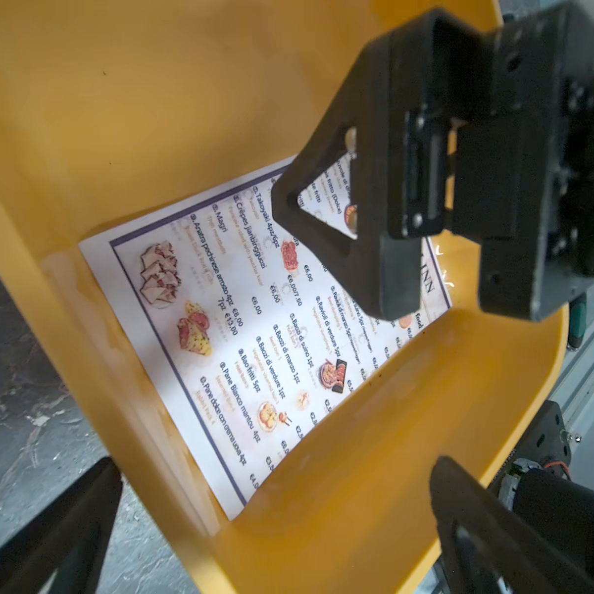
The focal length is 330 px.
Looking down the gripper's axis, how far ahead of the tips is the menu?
8.7 cm
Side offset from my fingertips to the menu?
0.9 cm to the left
